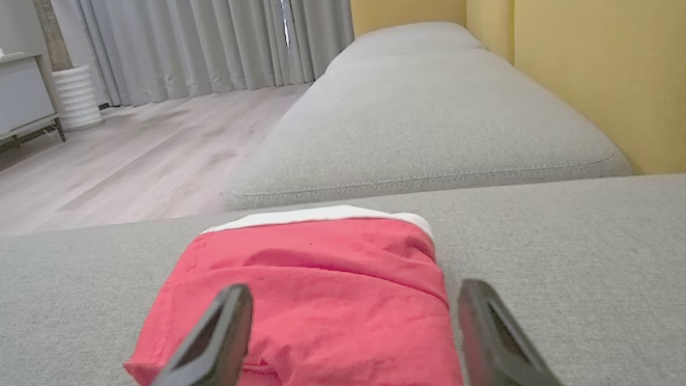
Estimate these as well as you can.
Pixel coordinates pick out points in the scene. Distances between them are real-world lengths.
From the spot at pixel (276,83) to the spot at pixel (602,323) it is 3.80 m.
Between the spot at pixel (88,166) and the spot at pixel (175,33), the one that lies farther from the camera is the spot at pixel (175,33).
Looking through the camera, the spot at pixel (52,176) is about 2.30 m away.
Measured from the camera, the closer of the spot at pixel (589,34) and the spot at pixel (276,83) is the spot at pixel (589,34).
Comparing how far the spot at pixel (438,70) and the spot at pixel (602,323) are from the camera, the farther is the spot at pixel (438,70).
